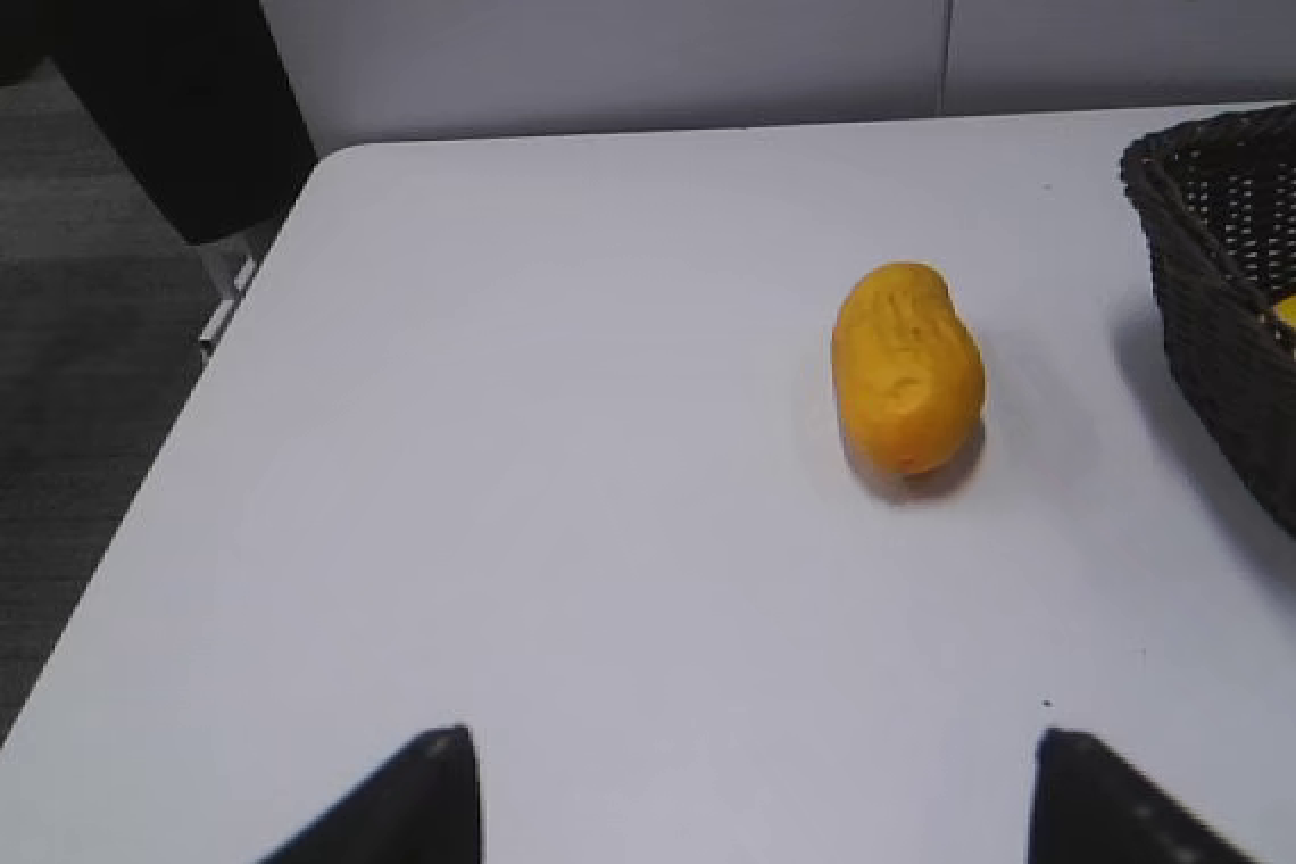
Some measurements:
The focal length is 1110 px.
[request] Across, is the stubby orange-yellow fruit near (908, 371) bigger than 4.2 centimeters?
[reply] Yes.
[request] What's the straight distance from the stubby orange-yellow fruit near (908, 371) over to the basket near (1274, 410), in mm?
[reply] 133 millimeters.
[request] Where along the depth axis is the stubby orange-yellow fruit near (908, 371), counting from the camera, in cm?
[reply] 45.0 centimeters.
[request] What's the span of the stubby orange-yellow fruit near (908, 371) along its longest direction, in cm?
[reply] 10.2 centimeters.
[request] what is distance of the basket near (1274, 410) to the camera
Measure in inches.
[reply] 15.6 inches.
